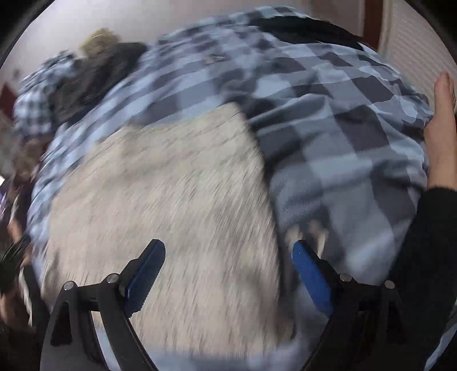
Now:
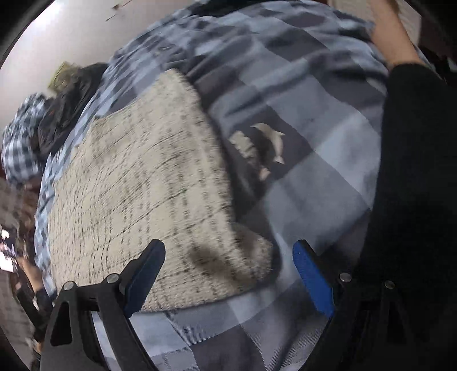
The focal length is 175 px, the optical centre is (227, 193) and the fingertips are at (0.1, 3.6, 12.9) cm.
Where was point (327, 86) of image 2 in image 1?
[376, 190]
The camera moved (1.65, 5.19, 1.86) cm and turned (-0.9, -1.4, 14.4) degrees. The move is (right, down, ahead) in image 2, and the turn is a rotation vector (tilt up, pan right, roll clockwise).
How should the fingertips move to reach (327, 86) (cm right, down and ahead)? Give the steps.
Same point in image 1: (376, 190)
Lens distortion: too large to triangulate
Depth by eye: about 14.2 cm
Right of the camera: about 11.0 cm
Down from the camera: about -11.8 cm
Offset = (right, down, depth) - fingertips = (11.0, -11.8, 14.2) - (0.1, 3.6, 12.9) = (10.9, -15.4, 1.3) cm
Would closing now pinch that exact spot? no
